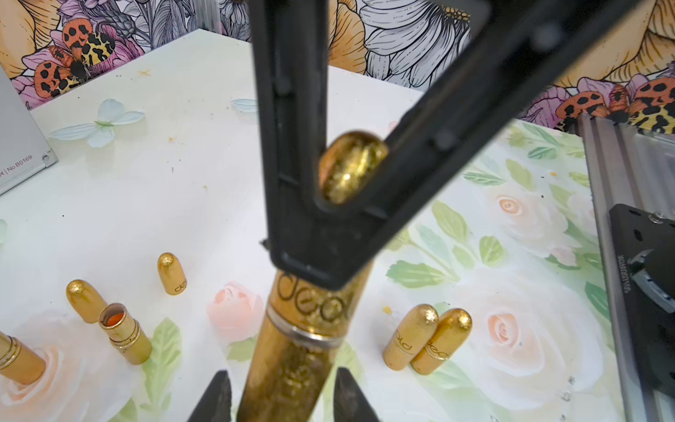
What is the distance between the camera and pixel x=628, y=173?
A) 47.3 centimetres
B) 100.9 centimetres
A
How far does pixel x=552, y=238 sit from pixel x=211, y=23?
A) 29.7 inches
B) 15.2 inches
A
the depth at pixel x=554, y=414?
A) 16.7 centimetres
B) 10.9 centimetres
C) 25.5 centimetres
C
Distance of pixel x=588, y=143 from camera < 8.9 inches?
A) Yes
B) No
B
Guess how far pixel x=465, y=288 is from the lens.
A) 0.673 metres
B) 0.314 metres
B
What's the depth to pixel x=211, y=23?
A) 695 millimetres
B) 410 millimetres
A
